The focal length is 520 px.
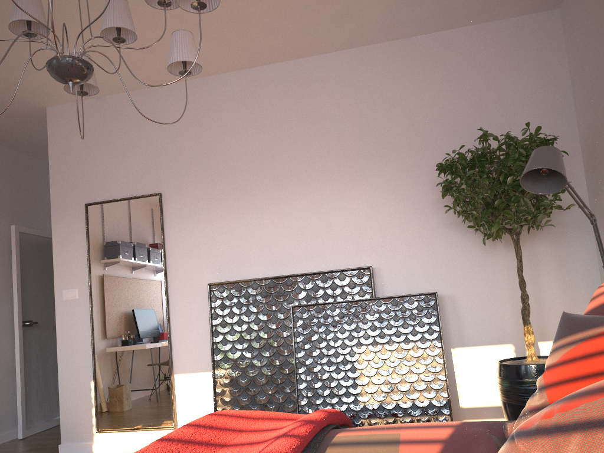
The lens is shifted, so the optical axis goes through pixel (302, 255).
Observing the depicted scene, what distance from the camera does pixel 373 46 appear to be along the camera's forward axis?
394 centimetres

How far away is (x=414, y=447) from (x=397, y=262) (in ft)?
7.59

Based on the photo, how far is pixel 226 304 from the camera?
3.93 m

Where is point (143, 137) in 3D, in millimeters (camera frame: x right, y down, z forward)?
(-1306, -971, 4292)

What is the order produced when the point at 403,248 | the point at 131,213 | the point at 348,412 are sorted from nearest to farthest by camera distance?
the point at 348,412 < the point at 403,248 < the point at 131,213

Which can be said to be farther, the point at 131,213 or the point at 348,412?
the point at 131,213

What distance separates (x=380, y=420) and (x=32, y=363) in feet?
12.1

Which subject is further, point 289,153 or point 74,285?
point 74,285

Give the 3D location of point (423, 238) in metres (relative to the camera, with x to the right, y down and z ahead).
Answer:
(0.87, -0.12, 3.75)

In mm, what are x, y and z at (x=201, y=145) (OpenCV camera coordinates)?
(-804, -873, 4175)

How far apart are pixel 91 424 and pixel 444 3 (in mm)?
4081

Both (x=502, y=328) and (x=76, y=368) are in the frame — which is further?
(x=76, y=368)

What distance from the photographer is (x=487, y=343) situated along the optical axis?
360cm

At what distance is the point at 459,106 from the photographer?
377 cm

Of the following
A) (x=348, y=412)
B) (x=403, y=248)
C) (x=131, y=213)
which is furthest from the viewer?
(x=131, y=213)

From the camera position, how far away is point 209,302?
394 cm

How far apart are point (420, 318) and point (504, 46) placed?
2.04 m

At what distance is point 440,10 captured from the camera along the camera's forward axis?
11.7ft

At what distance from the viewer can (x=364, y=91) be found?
3.93 meters

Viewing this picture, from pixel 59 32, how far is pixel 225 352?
8.01ft

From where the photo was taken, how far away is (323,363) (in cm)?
361

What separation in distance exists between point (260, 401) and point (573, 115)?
117 inches

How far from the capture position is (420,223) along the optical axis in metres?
3.76
